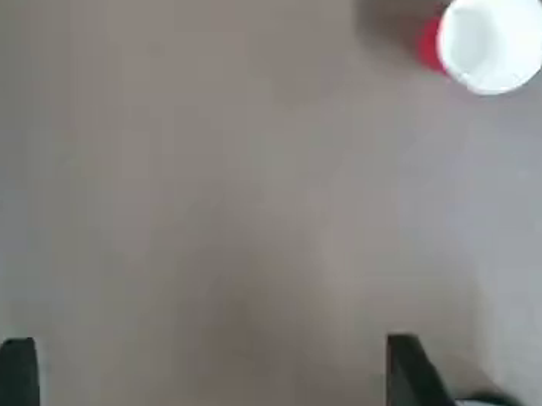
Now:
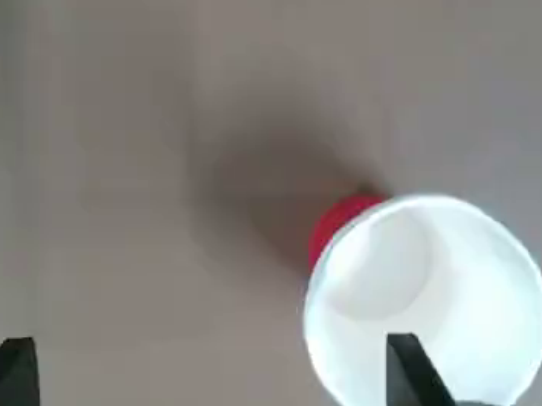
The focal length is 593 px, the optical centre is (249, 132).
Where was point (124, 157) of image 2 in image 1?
[314, 2]
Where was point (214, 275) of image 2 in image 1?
[366, 63]
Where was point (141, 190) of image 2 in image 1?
[324, 19]
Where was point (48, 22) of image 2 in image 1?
out of view
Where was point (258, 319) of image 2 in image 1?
[392, 85]
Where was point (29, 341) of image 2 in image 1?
on the gripper
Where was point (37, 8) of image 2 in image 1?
out of view
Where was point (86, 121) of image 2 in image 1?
out of view
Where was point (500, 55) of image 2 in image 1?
out of view
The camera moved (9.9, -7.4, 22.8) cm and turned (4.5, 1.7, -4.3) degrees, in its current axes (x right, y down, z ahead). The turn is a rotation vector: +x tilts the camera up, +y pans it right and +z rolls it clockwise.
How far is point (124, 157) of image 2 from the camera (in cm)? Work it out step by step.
Match in image 1: (314, 2)
Lens distortion: small
Without the rotation = (314, 2) rotated by (-4.5, -1.7, 4.3) degrees = (303, 55)
Disparity in x = 303 - 124 = 179 px
Pixels from centre = 303 - 249 = 54 px
Depth = (focal length * move right - pixels from centre * move ahead) / disparity = (593 * 9.9 - 54 * 22.8) / 179 = (5870.7 - 1231.2) / 179 = 4639.5 / 179 = 25.9 cm
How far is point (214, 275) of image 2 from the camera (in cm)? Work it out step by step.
Match in image 1: (366, 63)
Lens distortion: small
Without the rotation = (366, 63) rotated by (-4.5, -1.7, 4.3) degrees = (350, 118)
Disparity in y = 118 - 275 = -157 px
Pixels from centre = 118 - 132 = -14 px
Depth = (focal length * move down - pixels from centre * move ahead) / disparity = (593 * (-7.4) - (-14) * 22.8) / (-157) = (-4388.2 - (-319.2)) / (-157) = -4069 / (-157) = 25.9 cm
